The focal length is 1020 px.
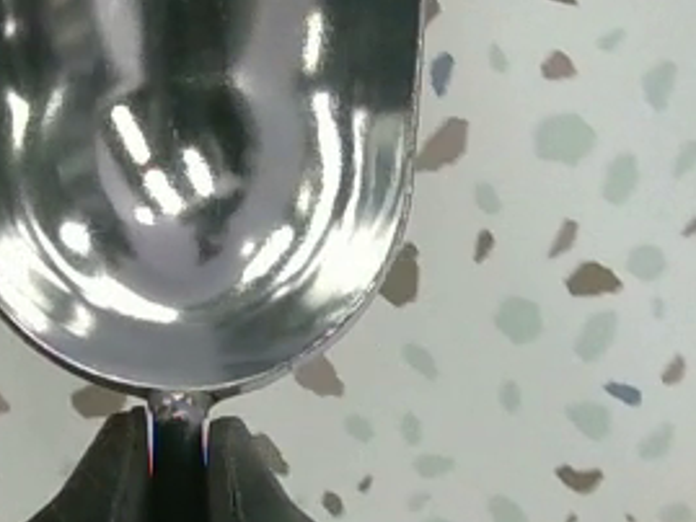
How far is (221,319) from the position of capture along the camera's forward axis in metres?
0.132

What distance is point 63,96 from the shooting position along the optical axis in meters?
0.126

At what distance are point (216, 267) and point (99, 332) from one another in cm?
1.7

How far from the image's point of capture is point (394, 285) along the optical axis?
31.5cm

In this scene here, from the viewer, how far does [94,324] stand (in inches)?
5.06

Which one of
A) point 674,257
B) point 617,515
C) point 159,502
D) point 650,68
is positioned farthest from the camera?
point 617,515

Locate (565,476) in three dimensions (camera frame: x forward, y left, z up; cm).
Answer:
(36.6, -7.4, -7.5)

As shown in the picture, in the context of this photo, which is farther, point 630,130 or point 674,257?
point 674,257

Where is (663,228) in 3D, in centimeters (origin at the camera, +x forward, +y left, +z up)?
(34.9, -10.0, 1.0)

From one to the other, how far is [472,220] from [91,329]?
0.673 feet

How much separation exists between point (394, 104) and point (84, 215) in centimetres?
4.2

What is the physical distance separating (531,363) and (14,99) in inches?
9.76

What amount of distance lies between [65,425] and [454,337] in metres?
0.125

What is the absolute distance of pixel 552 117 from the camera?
32.0 cm

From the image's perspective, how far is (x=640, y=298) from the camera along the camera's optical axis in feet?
1.162

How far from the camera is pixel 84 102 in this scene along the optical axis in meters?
0.127

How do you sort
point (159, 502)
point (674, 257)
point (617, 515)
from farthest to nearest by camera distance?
point (617, 515) → point (674, 257) → point (159, 502)

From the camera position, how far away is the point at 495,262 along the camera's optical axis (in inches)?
12.89

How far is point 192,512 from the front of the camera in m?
0.122

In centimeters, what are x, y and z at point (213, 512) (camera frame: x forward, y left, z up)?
(10.3, 1.4, -2.6)

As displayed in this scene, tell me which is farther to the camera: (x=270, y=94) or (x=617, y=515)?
(x=617, y=515)
